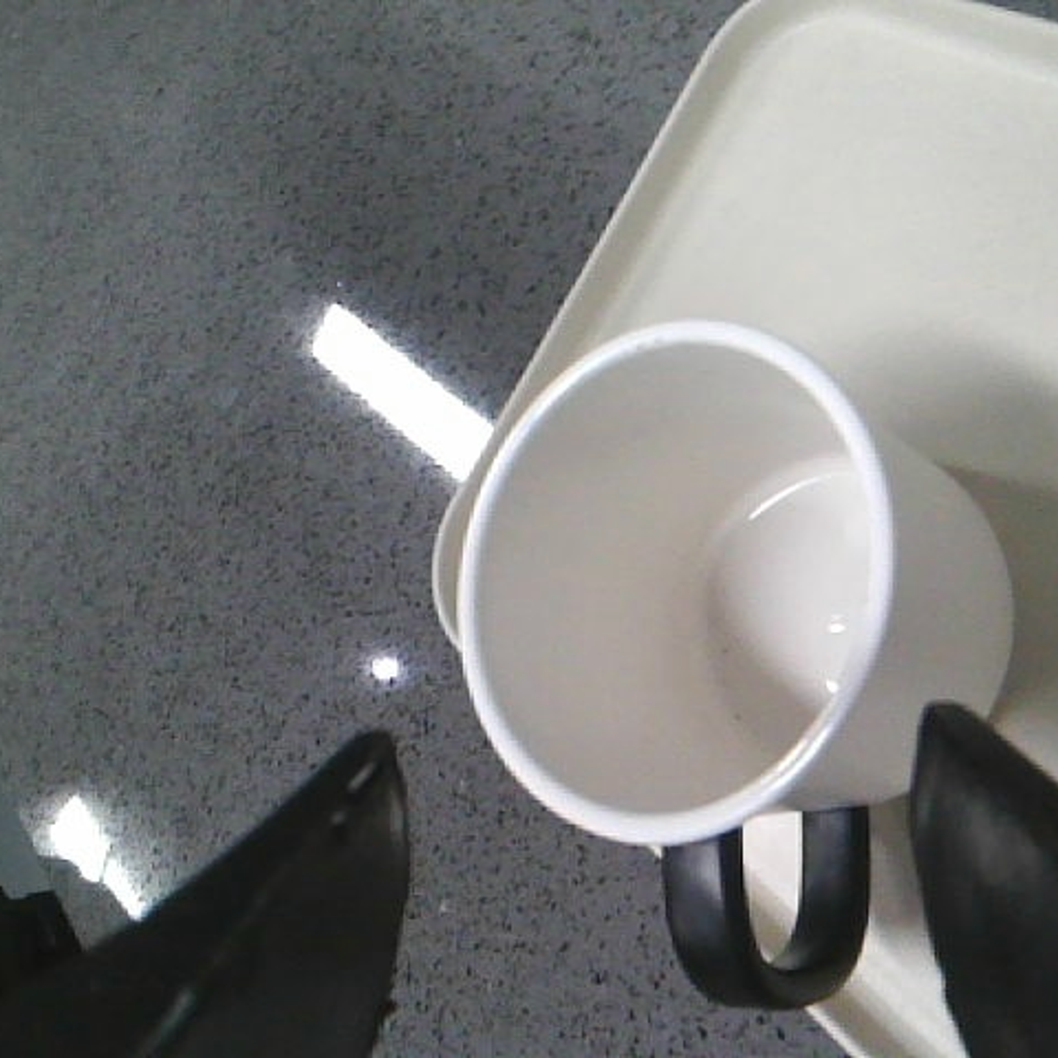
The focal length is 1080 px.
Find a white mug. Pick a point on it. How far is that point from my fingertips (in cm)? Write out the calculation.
Where the fingertips would meet: pixel (675, 801), depth ≈ 11.7 cm
White mug: pixel (726, 589), depth ≈ 29.2 cm
Ahead = object depth − fingertip depth = 29.2 − 11.7 = 17.5 cm
Right of the fingertips ≈ 1.8 cm
Down from the fingertips ≈ -0.9 cm
Straight-line distance = √(ahead² + right² + down²) = √(17.5² + 1.8² + (-0.9)²) = 17.6 cm
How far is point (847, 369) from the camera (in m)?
0.285
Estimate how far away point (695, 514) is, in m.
0.282
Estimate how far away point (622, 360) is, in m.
0.217
